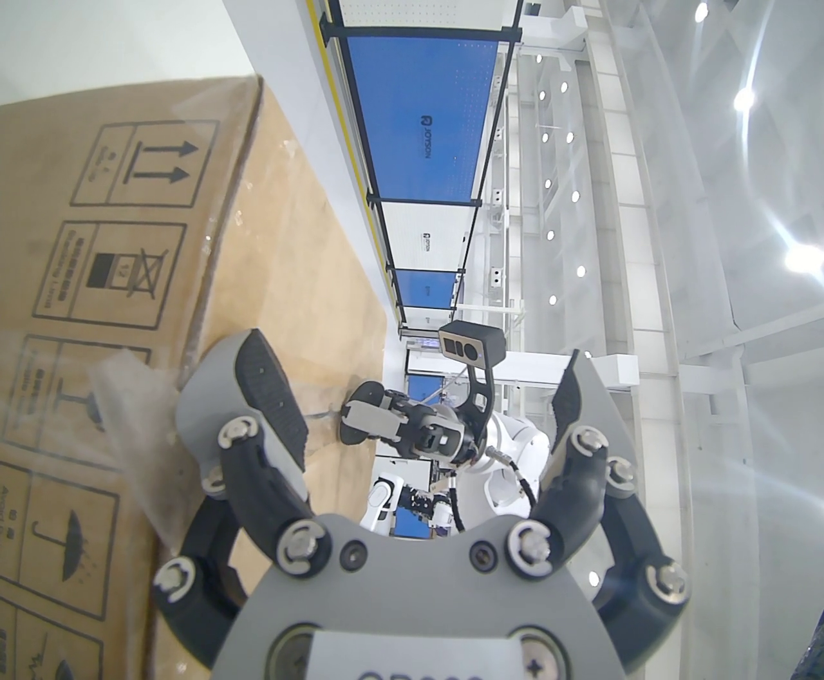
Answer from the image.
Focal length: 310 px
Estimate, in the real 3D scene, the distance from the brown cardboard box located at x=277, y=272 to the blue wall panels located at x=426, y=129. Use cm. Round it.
270 centimetres
